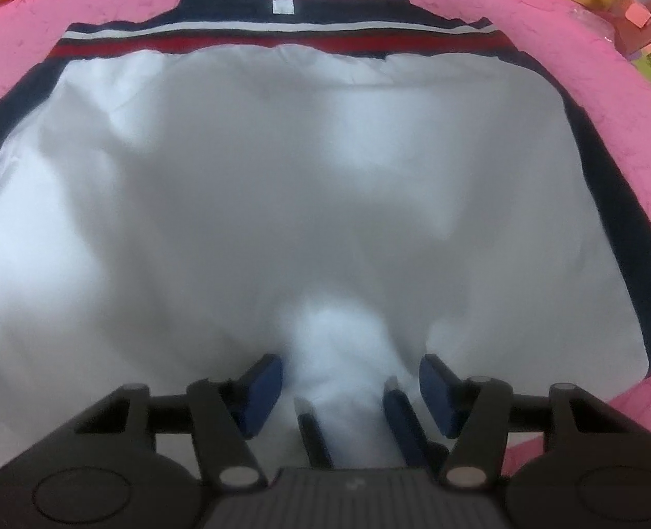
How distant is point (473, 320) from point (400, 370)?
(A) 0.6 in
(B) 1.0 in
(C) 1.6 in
C
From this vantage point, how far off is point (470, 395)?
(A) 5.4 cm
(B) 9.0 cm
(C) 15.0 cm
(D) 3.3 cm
B
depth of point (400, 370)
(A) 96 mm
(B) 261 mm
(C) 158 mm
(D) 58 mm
C
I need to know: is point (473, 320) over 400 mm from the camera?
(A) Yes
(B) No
B
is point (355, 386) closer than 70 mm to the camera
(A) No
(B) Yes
A
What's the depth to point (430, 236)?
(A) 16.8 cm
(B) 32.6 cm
A
